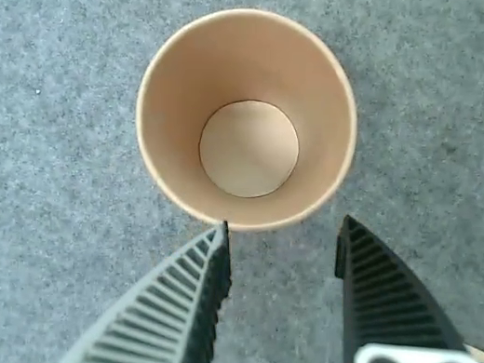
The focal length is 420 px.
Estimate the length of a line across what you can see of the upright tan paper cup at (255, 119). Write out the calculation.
Actual span: about 7.7 cm
Endpoints: (137, 119), (356, 119)
Span in the image = 356 - 137 = 219 px
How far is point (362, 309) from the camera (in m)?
0.10
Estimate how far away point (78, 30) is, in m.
0.23
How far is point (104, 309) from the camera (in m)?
0.22
